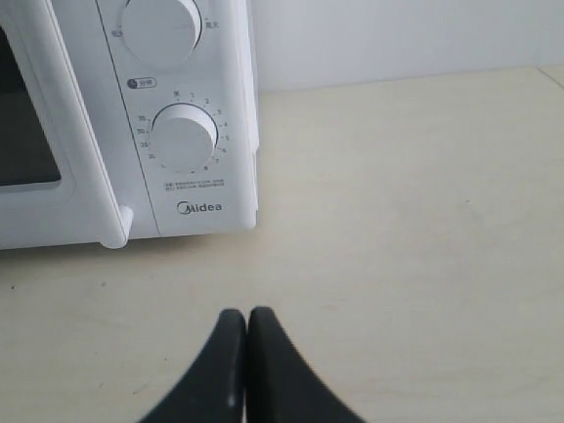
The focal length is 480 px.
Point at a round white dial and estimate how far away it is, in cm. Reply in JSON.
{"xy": [160, 28], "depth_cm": 28.4}
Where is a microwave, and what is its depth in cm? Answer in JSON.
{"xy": [98, 119], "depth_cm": 33.8}
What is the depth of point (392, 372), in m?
0.30
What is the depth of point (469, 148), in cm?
50.4
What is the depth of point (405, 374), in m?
0.30
